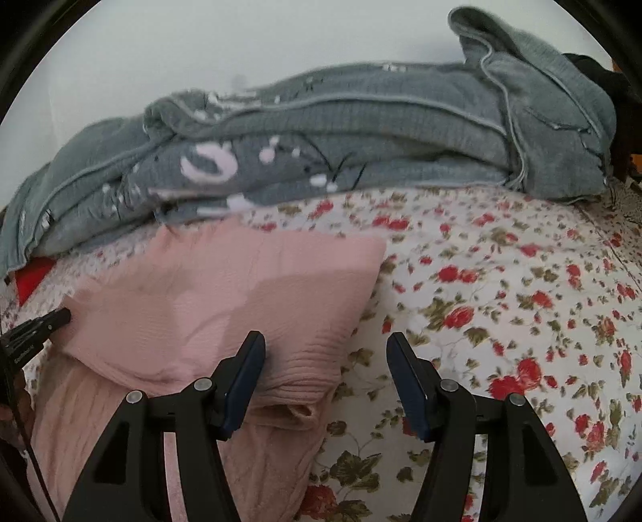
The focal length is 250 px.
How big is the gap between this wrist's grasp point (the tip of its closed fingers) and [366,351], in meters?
0.03

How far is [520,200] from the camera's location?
0.26m

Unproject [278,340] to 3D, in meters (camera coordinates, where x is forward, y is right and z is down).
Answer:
(0.132, -0.027, 0.037)

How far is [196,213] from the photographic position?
1.134ft

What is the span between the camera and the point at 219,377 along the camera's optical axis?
0.253 feet

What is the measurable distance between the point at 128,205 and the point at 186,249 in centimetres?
21.4

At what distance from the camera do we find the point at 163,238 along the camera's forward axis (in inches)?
11.06

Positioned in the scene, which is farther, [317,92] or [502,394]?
[317,92]

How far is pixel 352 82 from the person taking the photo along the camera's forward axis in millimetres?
285

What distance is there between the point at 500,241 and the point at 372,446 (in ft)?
0.72

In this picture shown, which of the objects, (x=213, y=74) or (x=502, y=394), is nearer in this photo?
(x=502, y=394)

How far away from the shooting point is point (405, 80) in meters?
0.26

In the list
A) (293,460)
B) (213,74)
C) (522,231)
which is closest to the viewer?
(293,460)

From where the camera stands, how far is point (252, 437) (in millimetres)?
101

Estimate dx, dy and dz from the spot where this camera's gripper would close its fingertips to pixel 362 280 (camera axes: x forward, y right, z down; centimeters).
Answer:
(4.5, 2.5, -3.1)

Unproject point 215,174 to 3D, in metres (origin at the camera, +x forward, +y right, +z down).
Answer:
(0.312, -0.160, -0.142)

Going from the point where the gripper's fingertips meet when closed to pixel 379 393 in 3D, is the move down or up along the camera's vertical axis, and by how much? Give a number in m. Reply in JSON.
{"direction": "down", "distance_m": 0.027}

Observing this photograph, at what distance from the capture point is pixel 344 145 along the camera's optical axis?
0.966ft

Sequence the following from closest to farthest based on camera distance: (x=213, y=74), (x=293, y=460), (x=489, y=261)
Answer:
1. (x=293, y=460)
2. (x=489, y=261)
3. (x=213, y=74)

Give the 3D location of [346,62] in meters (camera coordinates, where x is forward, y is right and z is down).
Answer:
(0.451, 0.051, -0.526)

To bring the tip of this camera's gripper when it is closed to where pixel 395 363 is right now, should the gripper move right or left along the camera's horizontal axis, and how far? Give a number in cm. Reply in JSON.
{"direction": "right", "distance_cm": 2.6}

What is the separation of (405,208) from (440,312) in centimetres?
15.7

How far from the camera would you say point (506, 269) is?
17.1cm

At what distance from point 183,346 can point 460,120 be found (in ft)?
1.28

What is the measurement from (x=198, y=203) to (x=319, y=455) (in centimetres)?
37.4

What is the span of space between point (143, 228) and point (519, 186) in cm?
68.8

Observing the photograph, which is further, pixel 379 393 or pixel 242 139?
pixel 242 139
